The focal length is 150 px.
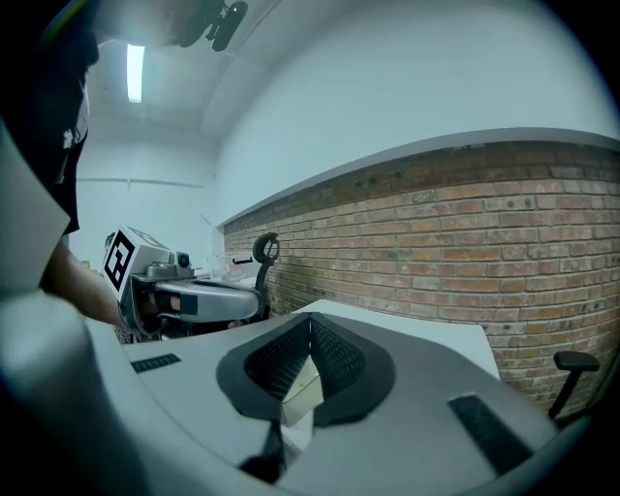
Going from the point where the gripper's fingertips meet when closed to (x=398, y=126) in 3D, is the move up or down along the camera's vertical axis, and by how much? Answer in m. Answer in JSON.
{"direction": "up", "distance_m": 0.506}

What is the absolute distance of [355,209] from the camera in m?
0.715

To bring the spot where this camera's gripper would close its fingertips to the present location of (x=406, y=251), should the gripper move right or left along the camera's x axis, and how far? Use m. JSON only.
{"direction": "right", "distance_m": 0.413}

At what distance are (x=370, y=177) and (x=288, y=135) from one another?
634 millimetres

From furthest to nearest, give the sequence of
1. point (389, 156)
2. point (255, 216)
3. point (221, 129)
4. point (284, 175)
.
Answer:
point (221, 129), point (255, 216), point (284, 175), point (389, 156)

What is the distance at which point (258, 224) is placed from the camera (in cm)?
141.0

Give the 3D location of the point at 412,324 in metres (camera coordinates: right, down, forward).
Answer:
(0.416, 0.320, 0.490)

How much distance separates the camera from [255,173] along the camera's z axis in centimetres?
115.9

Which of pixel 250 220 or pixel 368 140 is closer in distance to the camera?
pixel 368 140

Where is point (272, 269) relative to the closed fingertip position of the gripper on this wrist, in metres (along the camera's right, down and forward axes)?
(-0.323, 0.155, 1.146)

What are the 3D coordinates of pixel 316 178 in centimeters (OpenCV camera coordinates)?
(3.1, -35.9, 74.5)

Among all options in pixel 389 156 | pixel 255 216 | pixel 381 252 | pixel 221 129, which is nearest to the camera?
pixel 389 156

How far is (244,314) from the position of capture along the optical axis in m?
0.119

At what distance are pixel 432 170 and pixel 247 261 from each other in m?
1.353

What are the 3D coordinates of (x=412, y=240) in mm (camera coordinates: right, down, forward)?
(423, -22, 542)

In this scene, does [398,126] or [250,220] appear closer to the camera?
[398,126]

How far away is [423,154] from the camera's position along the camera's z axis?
1.544ft

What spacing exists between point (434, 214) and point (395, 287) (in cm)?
34.8

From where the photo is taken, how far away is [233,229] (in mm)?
1932

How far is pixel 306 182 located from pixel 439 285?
81.1 centimetres

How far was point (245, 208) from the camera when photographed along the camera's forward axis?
50.86 inches

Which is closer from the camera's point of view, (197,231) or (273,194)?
(273,194)

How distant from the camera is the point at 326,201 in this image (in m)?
0.826

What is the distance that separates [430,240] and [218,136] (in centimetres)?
340.5

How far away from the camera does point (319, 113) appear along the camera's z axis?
0.660 m

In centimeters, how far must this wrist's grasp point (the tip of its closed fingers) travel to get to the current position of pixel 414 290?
63.5

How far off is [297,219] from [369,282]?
0.613 meters
